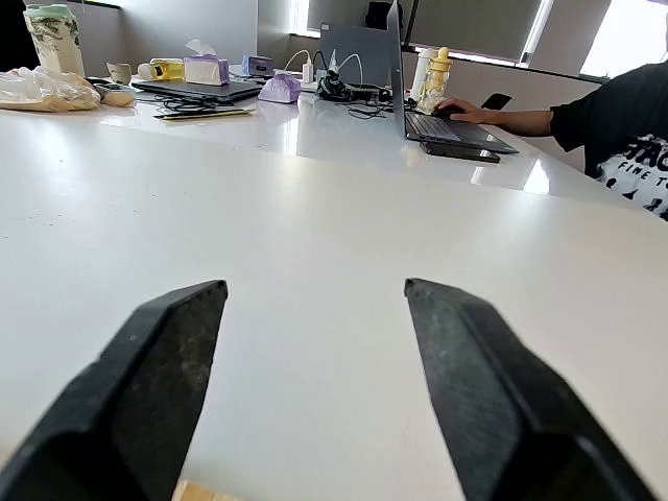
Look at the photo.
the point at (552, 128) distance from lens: 33.6 inches
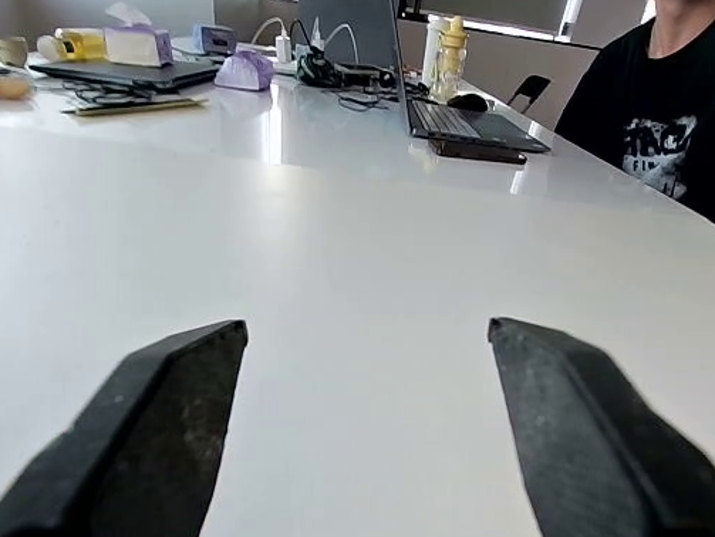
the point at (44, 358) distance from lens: 7.6 inches
